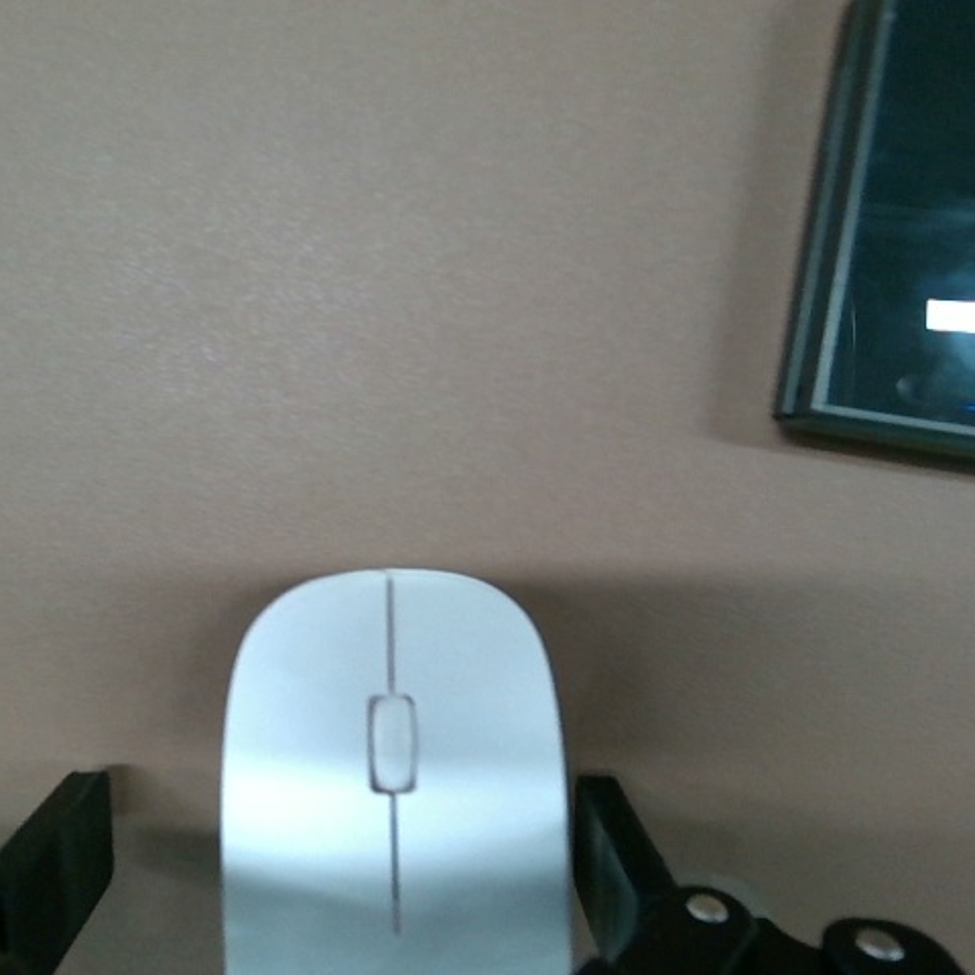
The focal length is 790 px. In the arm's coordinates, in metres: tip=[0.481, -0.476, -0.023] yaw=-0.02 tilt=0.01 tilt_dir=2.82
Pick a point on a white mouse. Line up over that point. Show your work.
White mouse: pixel (393, 783)
Going straight down, the gripper lands at: (344, 794)
Gap right in the picture ≈ 0.011 m
Gap up in the picture ≈ 0.020 m
Picture right, in the arm's axes = (cos(yaw), sin(yaw)) = (cos(-0.02), sin(-0.02)) = (1.000, -0.020)
Picture up, in the arm's axes = (-sin(yaw), cos(yaw)) = (0.020, 1.000)
Move = gap right × picture right + gap up × picture up = 0.011 × (1.000, -0.020) + 0.020 × (0.020, 1.000) = (0.011, 0.020) m
Target = tip + move = (0.481, -0.476) + (0.011, 0.020) = (0.492, -0.456) m
Distance to move = √(0.011² + 0.020²) = 0.023 m
Lined up before the move (within 0.02 m)? 0.023 ≥ 0.02, so no
